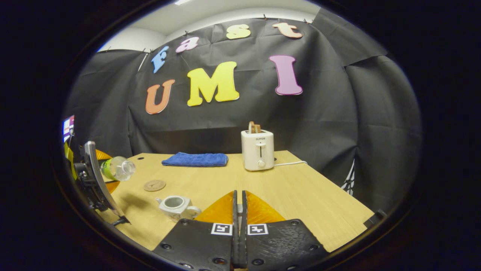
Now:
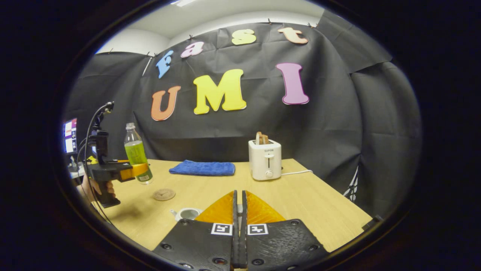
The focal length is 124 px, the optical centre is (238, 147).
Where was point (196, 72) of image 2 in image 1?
[190, 65]
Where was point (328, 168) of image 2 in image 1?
[323, 160]
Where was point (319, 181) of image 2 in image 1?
[315, 173]
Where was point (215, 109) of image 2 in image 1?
[208, 100]
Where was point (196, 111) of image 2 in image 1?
[189, 103]
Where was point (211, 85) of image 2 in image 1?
[204, 77]
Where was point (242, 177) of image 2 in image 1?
[235, 168]
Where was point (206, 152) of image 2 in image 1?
[199, 144]
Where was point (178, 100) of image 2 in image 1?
[172, 93]
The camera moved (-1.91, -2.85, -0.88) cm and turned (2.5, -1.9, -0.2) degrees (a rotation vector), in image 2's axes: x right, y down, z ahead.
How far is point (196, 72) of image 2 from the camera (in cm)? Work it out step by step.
Match in image 1: (190, 65)
Lens distortion: too large to triangulate
Depth ≈ 76.6 cm
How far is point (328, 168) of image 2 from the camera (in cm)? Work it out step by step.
Match in image 1: (323, 160)
Lens distortion: too large to triangulate
Depth ≈ 62.4 cm
